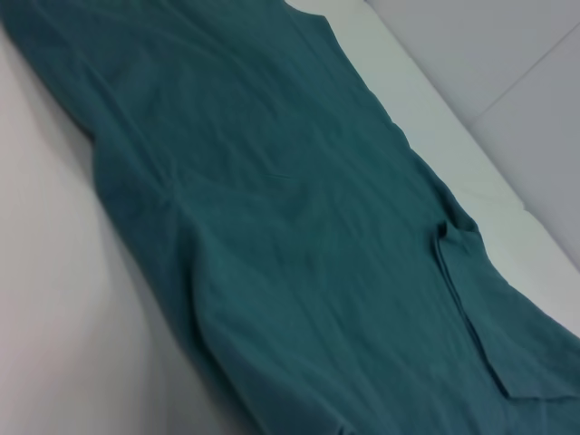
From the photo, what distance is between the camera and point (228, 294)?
0.958 ft

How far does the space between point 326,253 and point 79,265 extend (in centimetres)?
18.7

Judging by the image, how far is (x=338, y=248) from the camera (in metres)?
0.410

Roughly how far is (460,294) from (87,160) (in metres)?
0.339

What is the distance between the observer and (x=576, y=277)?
2.720 feet

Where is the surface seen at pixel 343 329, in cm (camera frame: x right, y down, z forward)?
(3.8, 6.8, 34.7)

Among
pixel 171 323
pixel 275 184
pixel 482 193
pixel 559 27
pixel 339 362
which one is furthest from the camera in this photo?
pixel 559 27

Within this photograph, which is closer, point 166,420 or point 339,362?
point 166,420

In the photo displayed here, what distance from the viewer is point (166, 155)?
34.7 centimetres

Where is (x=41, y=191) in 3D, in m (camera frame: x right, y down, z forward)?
(-0.118, -0.014, 0.271)

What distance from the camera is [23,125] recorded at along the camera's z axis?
0.293 metres

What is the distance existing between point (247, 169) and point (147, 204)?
118 millimetres

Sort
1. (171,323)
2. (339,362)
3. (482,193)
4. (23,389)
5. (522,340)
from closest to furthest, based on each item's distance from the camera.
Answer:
(23,389) < (171,323) < (339,362) < (522,340) < (482,193)

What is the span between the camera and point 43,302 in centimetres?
23.3

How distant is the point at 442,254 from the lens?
524mm

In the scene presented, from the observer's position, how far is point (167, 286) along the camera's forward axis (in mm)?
275

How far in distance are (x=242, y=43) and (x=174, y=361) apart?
376 millimetres

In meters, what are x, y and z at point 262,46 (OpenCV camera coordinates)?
(-0.022, -0.179, 0.567)

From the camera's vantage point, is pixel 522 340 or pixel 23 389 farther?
pixel 522 340

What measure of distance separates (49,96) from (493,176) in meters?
0.755

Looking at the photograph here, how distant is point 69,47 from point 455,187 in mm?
523

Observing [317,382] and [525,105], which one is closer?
[317,382]

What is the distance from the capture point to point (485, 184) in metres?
0.840
